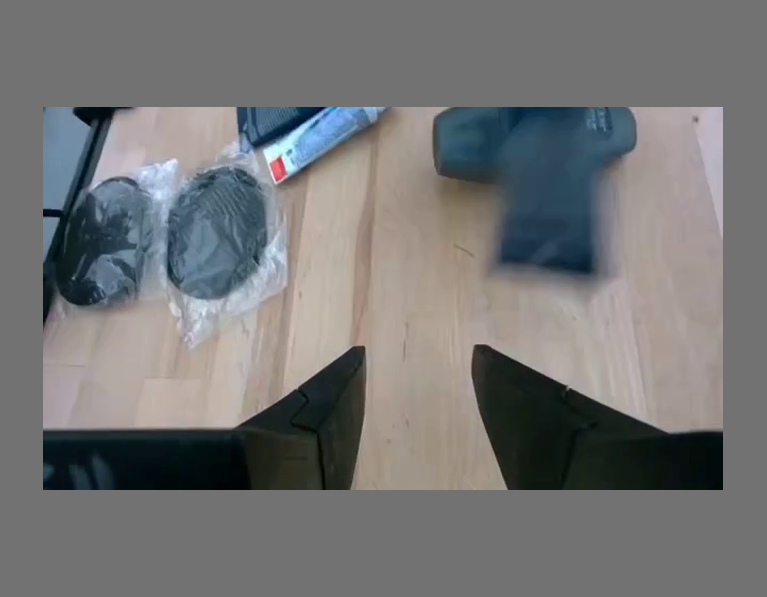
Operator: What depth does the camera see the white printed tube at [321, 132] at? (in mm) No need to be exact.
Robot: 225 mm
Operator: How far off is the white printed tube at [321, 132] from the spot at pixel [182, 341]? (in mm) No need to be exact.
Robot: 162 mm
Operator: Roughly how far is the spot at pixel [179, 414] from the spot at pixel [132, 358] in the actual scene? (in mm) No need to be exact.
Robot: 53 mm
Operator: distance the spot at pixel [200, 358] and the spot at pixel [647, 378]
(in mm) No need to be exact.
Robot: 245 mm
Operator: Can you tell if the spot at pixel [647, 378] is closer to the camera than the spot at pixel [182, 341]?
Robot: yes
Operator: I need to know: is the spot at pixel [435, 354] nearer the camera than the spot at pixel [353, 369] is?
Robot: no
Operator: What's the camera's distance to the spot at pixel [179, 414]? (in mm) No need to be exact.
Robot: 202 mm
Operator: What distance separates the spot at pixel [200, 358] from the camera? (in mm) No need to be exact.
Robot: 210 mm
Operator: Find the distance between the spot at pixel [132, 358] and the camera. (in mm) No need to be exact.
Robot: 219 mm
